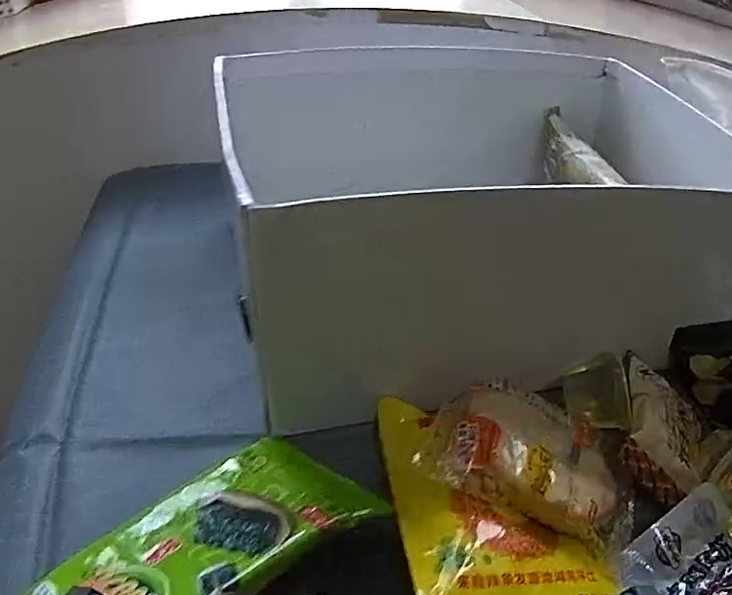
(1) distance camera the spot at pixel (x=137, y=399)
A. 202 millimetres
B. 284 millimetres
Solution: B
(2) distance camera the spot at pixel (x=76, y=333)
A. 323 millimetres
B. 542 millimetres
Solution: A
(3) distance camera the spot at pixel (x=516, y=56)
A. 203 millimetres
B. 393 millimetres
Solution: B
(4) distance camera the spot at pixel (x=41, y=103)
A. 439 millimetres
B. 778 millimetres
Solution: A
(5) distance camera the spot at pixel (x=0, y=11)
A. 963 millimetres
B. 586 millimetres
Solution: B
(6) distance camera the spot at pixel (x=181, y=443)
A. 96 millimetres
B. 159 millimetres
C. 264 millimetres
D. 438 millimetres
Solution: C
